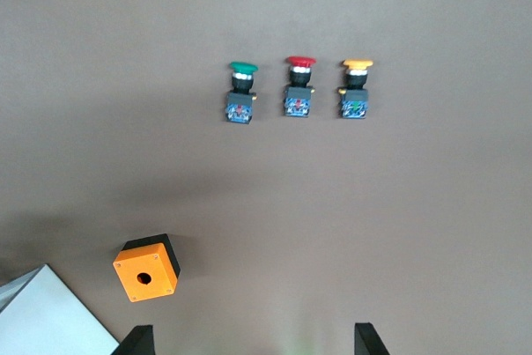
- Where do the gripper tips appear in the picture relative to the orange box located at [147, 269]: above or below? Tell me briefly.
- In the picture, the gripper tips are below the orange box located at [147, 269].
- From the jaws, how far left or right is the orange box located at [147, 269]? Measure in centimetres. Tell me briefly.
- 18.2 centimetres to the left or so.
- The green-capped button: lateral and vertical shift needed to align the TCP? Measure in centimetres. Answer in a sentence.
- The move is 3.1 centimetres to the left and 18.0 centimetres up.
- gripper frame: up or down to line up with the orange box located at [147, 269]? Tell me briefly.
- You'd move down.
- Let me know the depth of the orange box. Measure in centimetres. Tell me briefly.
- It's 51.6 centimetres away.
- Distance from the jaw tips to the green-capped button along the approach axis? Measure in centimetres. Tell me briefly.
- Roughly 32.2 centimetres ahead of the tips.
